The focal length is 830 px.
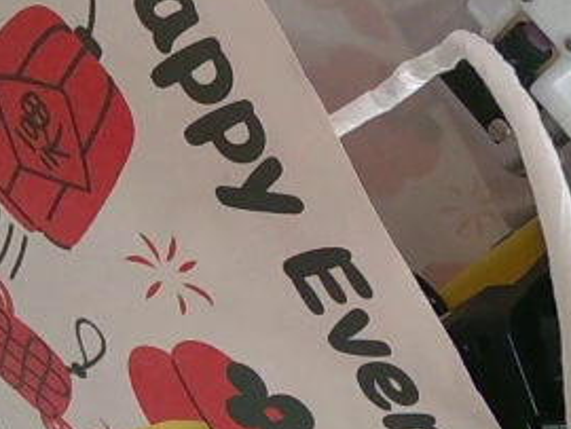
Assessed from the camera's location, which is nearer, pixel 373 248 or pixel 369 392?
pixel 373 248

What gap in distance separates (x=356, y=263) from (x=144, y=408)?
0.094m

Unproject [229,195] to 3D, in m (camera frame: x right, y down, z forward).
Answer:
(-0.011, -0.004, 0.174)

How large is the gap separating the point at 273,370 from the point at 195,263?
0.031 metres

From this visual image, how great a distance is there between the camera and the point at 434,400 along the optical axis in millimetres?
171

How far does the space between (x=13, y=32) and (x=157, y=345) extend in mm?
81

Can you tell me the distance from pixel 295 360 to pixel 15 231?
82 mm

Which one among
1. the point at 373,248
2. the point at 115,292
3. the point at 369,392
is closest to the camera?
the point at 373,248

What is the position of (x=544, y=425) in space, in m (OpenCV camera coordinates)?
(0.054, 0.044, 0.168)

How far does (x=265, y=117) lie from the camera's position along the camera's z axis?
159 millimetres

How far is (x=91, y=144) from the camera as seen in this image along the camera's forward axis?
0.619ft

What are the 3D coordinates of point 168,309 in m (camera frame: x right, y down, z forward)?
(-0.027, 0.023, 0.202)

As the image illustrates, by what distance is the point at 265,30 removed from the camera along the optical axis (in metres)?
0.151

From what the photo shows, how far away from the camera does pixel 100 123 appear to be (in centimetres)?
18.4

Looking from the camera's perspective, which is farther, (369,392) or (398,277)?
(369,392)

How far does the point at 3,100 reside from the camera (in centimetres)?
19.8

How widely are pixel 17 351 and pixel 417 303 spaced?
0.454 feet

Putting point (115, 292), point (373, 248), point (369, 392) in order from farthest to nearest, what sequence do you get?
point (115, 292) > point (369, 392) > point (373, 248)

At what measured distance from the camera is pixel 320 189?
0.521 ft

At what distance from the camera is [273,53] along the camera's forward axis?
0.152 m

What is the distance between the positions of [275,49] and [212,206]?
41 mm

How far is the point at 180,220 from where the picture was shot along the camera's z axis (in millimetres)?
185

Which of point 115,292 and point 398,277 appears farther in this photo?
point 115,292
